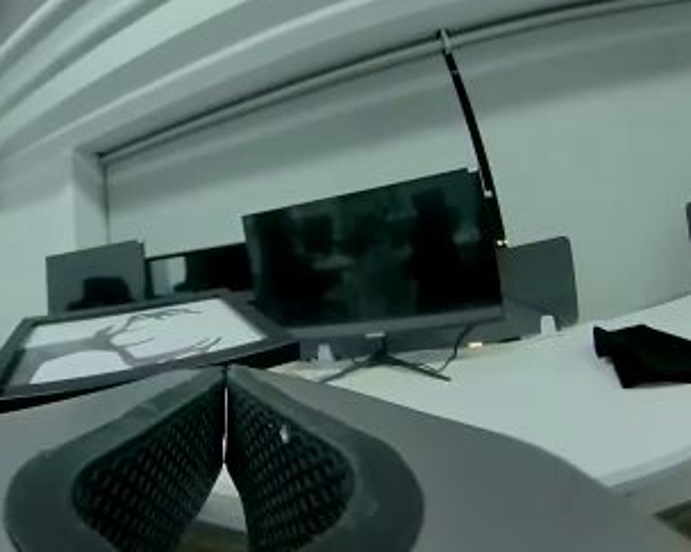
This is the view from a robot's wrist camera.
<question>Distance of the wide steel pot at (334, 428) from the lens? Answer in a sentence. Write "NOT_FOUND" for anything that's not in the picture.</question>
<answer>NOT_FOUND</answer>
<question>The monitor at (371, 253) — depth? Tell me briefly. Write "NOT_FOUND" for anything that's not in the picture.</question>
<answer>Roughly 850 mm.</answer>
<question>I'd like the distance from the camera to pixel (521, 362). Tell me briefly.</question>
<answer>828 mm, roughly.</answer>
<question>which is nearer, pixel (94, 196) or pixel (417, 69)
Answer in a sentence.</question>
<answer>That would be pixel (417, 69).</answer>
